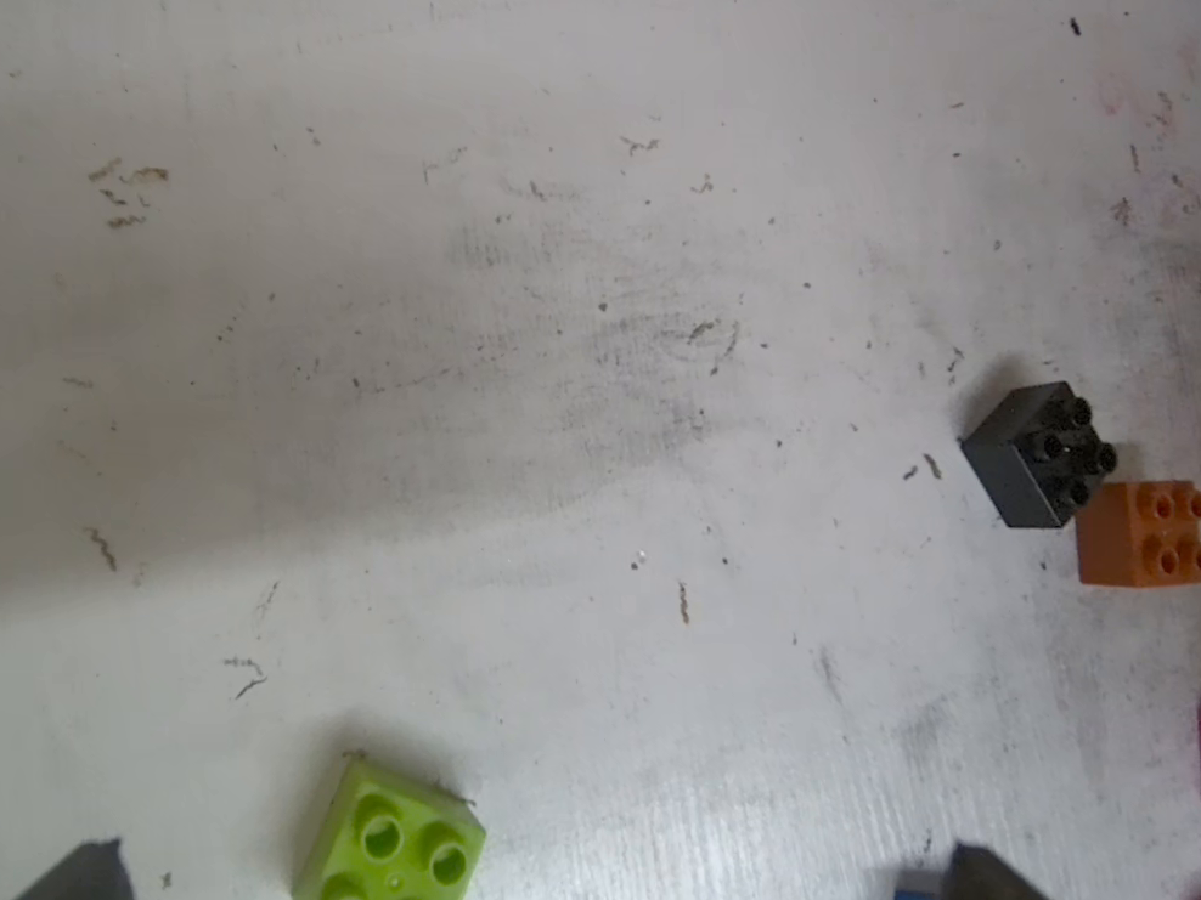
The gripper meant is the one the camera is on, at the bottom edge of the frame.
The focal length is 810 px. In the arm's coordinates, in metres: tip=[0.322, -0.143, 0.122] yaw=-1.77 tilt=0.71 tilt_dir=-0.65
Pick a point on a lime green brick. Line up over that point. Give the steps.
Lime green brick: at (389, 870)
Going straight down, the gripper lands at: (376, 724)
Error right in the image: about 0.001 m
Error up in the image: about -0.025 m
Image right, in the arm's axes = (cos(yaw), sin(yaw)) = (cos(-1.77), sin(-1.77)) = (-0.198, -0.980)
Image up, in the arm's axes = (-sin(yaw), cos(yaw)) = (0.980, -0.198)
Move = error right * image right + error up * image up = 0.001 * (-0.198, -0.980) + (-0.025) * (0.980, -0.198) = (-0.025, 0.004) m
Goal = tip + move = (0.322, -0.143) + (-0.025, 0.004) = (0.297, -0.139) m
Distance to move = sqrt((-0.025)^2 + 0.004^2) = 0.025 m
Lined up before moving (within 0.02 m)? 0.025 >= 0.02, so no
